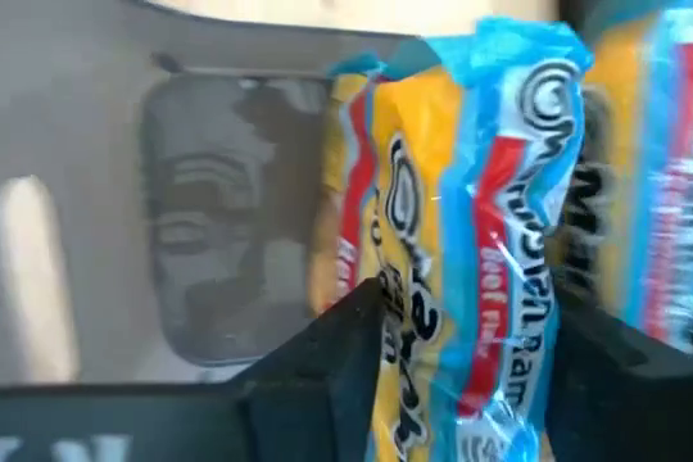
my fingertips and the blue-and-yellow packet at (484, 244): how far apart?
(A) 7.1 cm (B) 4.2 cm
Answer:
B
